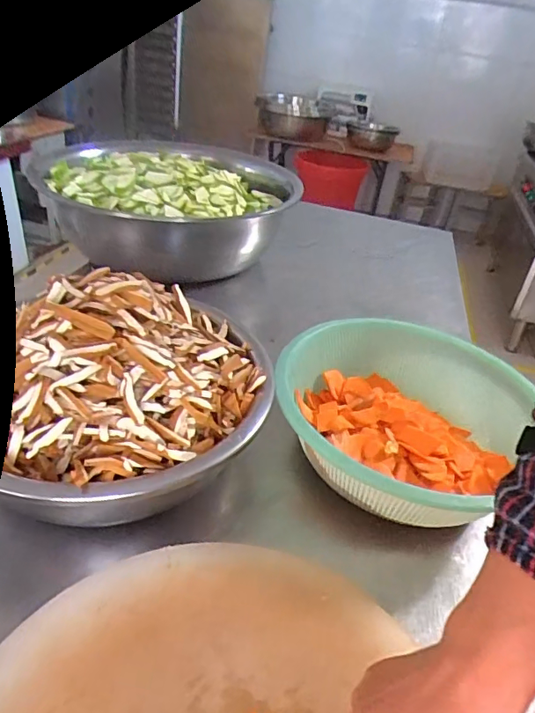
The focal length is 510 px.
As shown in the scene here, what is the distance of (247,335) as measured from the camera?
0.68 meters

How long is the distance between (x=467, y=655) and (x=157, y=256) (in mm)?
879

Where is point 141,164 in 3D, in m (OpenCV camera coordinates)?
(-0.258, -0.393, 1.036)

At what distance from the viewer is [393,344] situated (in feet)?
2.48

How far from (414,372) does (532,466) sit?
1.543 ft

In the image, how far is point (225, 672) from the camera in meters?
0.42

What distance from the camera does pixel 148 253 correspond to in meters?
1.01

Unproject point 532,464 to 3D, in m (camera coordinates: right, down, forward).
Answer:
(0.154, 0.063, 0.295)

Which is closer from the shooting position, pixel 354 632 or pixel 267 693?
pixel 267 693

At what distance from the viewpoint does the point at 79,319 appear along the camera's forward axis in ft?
1.57

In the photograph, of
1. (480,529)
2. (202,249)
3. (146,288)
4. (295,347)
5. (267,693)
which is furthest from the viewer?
(202,249)

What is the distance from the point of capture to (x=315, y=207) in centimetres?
156.0

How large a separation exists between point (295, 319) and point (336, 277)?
14.9cm

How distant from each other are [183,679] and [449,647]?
0.23 metres

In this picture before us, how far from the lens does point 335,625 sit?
1.536ft

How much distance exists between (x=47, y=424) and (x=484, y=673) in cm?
39.1

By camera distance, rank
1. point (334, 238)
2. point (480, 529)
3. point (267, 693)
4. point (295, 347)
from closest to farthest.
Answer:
point (267, 693) → point (480, 529) → point (295, 347) → point (334, 238)

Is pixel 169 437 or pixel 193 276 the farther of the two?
pixel 193 276

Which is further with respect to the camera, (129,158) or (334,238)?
(334,238)

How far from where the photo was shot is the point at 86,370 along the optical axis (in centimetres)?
47.5

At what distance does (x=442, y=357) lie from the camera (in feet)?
2.48

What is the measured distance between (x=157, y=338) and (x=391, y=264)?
2.950 ft

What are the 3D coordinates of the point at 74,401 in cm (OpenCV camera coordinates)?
(-17.6, 4.1, 46.1)
